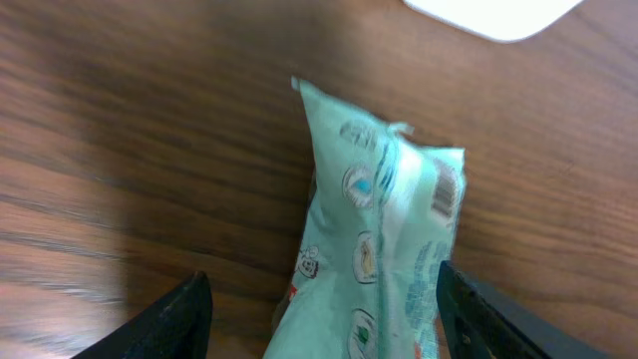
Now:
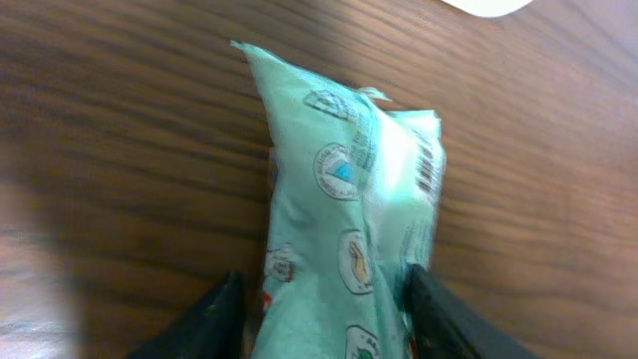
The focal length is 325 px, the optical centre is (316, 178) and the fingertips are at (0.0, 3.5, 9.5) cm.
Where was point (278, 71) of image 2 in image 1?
[323, 106]
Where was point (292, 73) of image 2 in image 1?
[333, 108]
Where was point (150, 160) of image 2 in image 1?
[227, 172]
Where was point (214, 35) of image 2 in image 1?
[278, 70]
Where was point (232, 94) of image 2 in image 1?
[293, 118]
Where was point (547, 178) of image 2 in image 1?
[573, 190]
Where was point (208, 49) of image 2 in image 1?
[273, 82]
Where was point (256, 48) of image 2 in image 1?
[309, 85]
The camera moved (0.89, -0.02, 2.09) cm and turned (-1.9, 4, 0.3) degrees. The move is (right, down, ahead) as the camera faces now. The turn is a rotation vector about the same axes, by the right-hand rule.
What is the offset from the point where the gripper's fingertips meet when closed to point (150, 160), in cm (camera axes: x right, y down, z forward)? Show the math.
In image 1: (227, 172)
Lens distortion: small
Corrected for the turn = (227, 172) rotated by (1.9, -4, -0.3) degrees = (202, 161)
Disparity in x = 202 - 150 = 52 px
Pixels from centre = 202 - 316 = -114 px
Depth = (focal length * move right - pixels from centre * move ahead) / disparity = (325 * 0.89 - (-114) * 2.09) / 52 = (289.25 - (-238.26)) / 52 = 527.51 / 52 = 10.1 cm
Right of the camera = (x - centre x) * depth / focal length = (150 - 316) * 10.1 / 325 = -5.2 cm
Down from the camera = (y - centre y) * depth / focal length = (160 - 178) * 10.1 / 325 = -0.6 cm
From the fingertips = (right, down, depth) - fingertips = (-5.2, -0.6, 10.1) - (0.0, 3.5, 9.5) = (-5.2, -4.1, 0.6) cm
Is that point where the fingertips would close? no
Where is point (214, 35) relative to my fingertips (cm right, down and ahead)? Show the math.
In image 1: (278, 70)
Lens distortion: small
Corrected for the turn = (278, 70) rotated by (1.9, -4, -0.3) degrees = (254, 57)
Disparity in x = 254 - 214 = 40 px
Pixels from centre = 254 - 316 = -62 px
Depth = (focal length * move right - pixels from centre * move ahead) / disparity = (325 * 0.89 - (-62) * 2.09) / 40 = (289.25 - (-129.58)) / 40 = 418.83 / 40 = 10.5 cm
Right of the camera = (x - centre x) * depth / focal length = (214 - 316) * 10.5 / 325 = -3.3 cm
Down from the camera = (y - centre y) * depth / focal length = (35 - 178) * 10.5 / 325 = -4.6 cm
From the fingertips = (right, down, depth) - fingertips = (-3.3, -4.6, 10.5) - (0.0, 3.5, 9.5) = (-3.3, -8.1, 1.0) cm
Is that point where the fingertips would close? no
